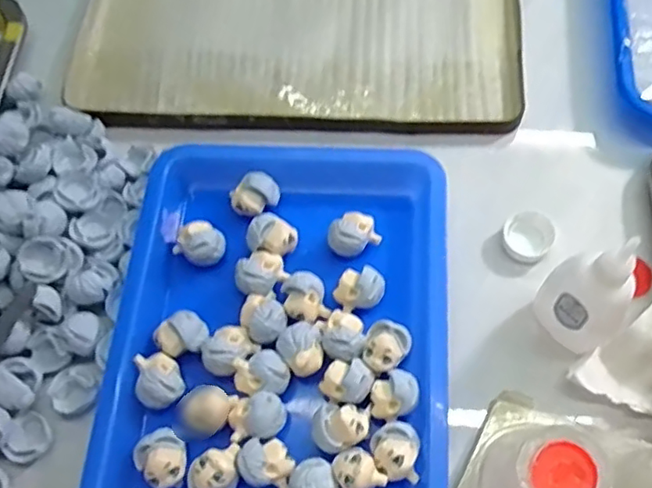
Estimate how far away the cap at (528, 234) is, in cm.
35.6
